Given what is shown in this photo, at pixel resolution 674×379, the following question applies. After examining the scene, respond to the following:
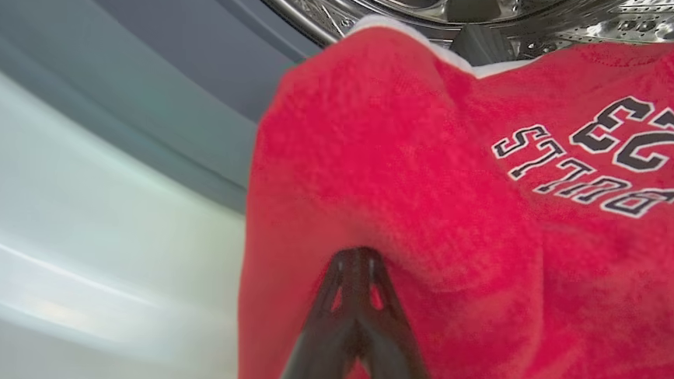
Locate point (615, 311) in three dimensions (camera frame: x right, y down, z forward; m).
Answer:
(0.075, 0.033, 0.097)

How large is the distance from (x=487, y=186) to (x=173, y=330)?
0.112 metres

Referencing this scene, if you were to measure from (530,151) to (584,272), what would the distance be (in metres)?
0.049

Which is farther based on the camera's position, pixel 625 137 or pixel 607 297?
pixel 625 137

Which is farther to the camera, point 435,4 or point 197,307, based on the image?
point 435,4

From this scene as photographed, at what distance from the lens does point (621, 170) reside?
0.115 meters

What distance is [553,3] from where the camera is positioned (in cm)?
35.3

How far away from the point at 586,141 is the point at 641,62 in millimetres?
55

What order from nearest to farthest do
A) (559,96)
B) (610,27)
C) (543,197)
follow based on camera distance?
(543,197) → (559,96) → (610,27)

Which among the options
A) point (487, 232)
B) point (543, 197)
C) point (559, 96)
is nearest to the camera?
point (487, 232)

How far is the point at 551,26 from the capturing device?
359 mm

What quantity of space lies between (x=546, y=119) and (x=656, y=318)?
0.076 metres

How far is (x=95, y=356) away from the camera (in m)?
0.148

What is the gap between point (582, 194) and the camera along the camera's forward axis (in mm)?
109

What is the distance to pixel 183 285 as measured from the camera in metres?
0.126

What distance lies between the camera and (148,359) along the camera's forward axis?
0.143 meters

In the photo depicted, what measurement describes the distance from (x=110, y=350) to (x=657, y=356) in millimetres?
175

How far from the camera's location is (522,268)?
0.290ft

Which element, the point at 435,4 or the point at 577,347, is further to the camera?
the point at 435,4

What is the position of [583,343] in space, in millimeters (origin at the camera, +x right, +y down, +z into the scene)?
(71, 45, 105)

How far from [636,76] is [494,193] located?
10.0 cm

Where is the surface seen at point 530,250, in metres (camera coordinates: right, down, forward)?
(0.047, 0.015, 0.089)

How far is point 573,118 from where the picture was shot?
13.6 cm
